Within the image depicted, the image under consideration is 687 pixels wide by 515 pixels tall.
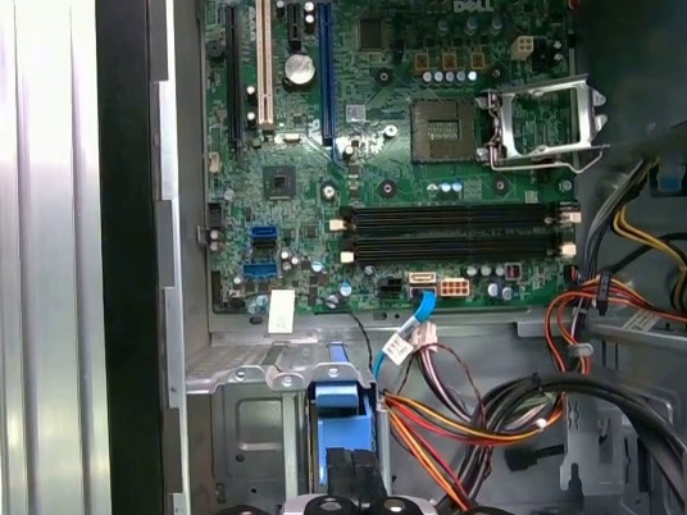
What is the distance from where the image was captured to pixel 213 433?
0.344 metres

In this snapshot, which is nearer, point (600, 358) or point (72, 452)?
point (600, 358)

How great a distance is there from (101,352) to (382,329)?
199 millimetres

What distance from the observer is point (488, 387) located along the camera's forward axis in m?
0.351

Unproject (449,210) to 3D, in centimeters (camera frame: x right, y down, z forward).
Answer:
(6.9, -3.1, 33.9)

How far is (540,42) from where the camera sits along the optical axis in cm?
35.0

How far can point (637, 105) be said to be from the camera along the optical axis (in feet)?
0.963

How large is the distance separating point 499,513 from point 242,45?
1.042ft

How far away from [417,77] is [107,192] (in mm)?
235

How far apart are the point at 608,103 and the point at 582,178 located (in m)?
0.056

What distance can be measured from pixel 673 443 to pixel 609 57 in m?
0.224

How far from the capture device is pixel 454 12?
0.349 m

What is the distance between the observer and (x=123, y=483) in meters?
0.175

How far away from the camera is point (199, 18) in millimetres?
340

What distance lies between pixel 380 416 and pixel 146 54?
0.165 meters

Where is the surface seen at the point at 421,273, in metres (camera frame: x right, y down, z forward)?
(0.050, 0.011, 0.334)

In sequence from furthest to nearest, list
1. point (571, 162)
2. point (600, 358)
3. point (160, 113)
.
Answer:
1. point (571, 162)
2. point (600, 358)
3. point (160, 113)

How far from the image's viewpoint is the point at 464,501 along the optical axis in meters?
0.275

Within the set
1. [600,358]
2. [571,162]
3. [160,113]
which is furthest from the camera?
[571,162]

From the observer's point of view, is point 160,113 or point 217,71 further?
point 217,71

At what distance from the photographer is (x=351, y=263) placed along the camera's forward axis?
0.337 meters

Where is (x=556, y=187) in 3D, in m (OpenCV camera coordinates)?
(0.143, -0.047, 0.347)

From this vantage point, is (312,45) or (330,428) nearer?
(330,428)
